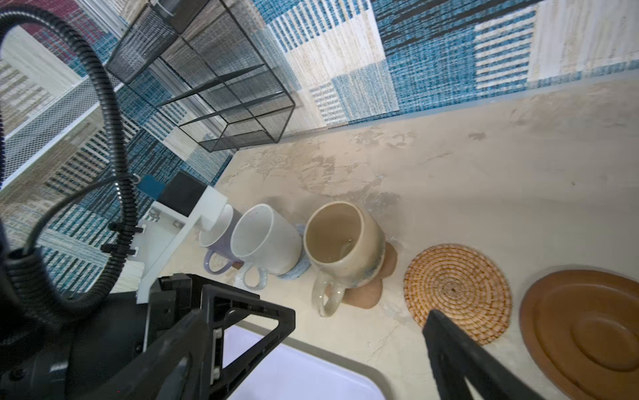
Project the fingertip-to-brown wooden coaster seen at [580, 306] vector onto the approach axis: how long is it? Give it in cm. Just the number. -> 8
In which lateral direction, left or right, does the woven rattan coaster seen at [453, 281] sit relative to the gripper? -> right
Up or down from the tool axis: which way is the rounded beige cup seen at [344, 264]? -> down
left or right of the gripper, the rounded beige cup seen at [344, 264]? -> right
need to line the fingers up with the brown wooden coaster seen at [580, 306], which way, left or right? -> right
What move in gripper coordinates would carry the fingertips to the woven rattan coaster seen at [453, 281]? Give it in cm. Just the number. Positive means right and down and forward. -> [17, 12, 13]
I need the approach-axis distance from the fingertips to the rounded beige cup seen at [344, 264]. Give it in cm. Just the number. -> 13
